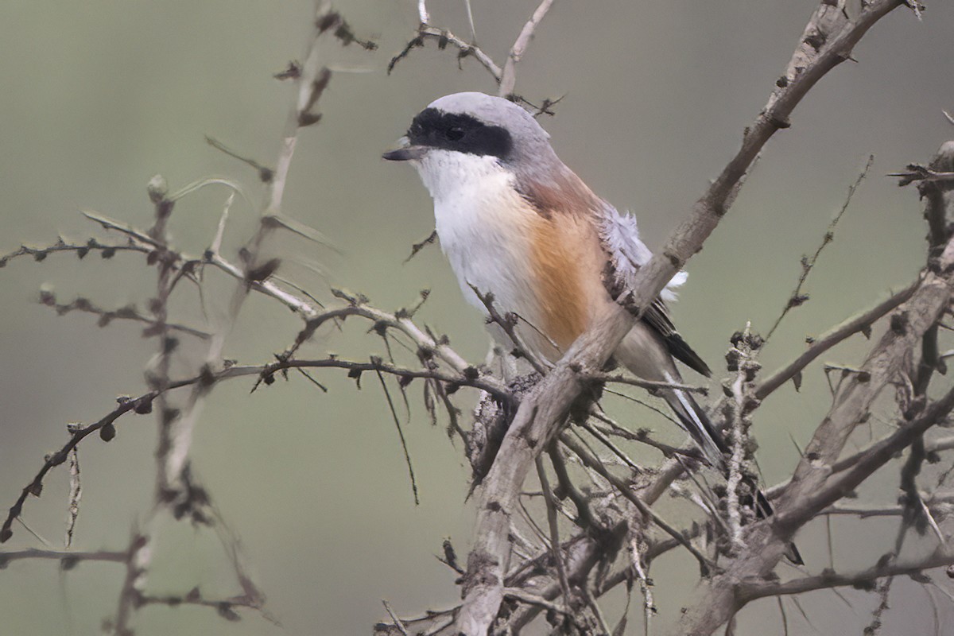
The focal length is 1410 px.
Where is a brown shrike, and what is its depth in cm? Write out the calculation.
Location: (544, 245)
Endpoints: (425, 108), (796, 562)
Size in pixels = √((796 - 425)² + (562 - 108)²) = 586 px
Physical size ≈ 18.0 cm
Distance = focal length · physical size / size in pixels = 1410 · 18.0 / 586 = 43.3 cm
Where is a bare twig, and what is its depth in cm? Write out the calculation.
Location: (815, 257)
Endpoints: (769, 338), (872, 154)
Size in pixels = √((872 - 769)² + (338 - 154)²) = 211 px
Physical size ≈ 5.1 cm
Distance = focal length · physical size / size in pixels = 1410 · 5.1 / 211 = 34.1 cm
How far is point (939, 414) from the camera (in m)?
0.30
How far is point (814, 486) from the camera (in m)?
0.30
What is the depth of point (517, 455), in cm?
30.4
